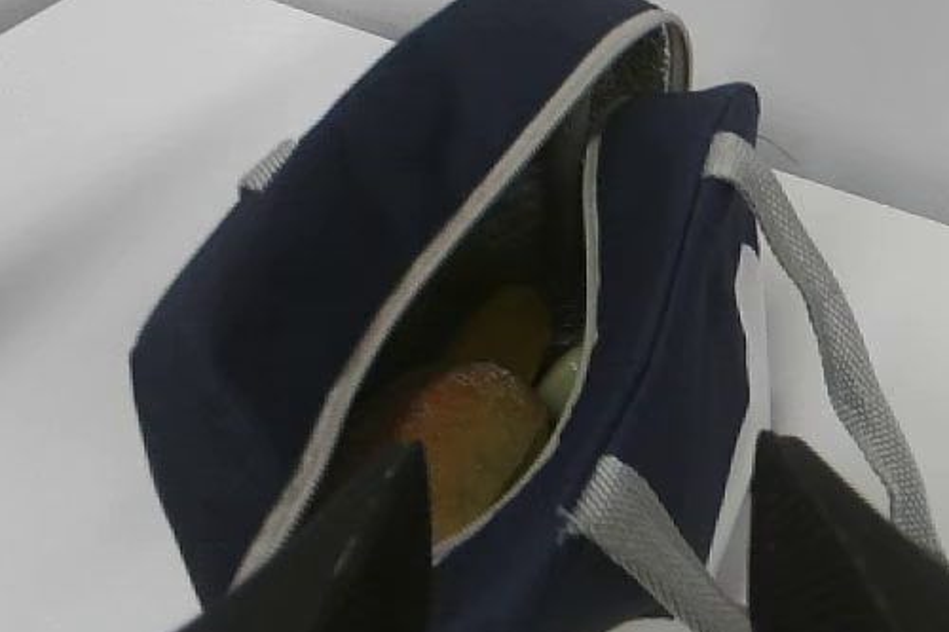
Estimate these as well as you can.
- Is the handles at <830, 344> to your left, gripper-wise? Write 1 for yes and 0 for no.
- 0
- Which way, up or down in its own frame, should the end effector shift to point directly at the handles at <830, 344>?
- Move down.
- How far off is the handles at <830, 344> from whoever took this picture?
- The depth is 281 millimeters.
